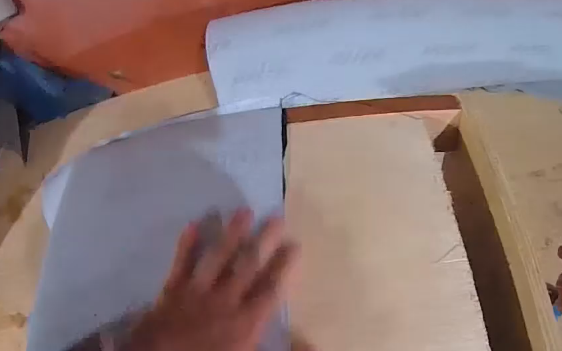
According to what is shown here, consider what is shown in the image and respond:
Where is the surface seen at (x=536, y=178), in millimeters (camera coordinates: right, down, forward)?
(547, -14, 765)

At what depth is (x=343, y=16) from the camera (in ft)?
2.870

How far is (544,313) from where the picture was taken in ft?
0.713

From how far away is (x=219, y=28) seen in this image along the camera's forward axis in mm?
923

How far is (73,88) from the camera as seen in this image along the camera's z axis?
1.188m

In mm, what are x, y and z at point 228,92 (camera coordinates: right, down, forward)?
(-128, -201, 967)

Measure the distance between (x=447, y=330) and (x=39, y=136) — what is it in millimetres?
1394

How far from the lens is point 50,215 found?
0.353 meters

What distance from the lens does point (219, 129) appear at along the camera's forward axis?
1.184 ft

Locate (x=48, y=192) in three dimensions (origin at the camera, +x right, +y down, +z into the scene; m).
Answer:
(-0.248, 0.007, 0.385)

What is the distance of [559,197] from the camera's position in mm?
705

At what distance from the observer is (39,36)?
104.7cm

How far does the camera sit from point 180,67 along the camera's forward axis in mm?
1153
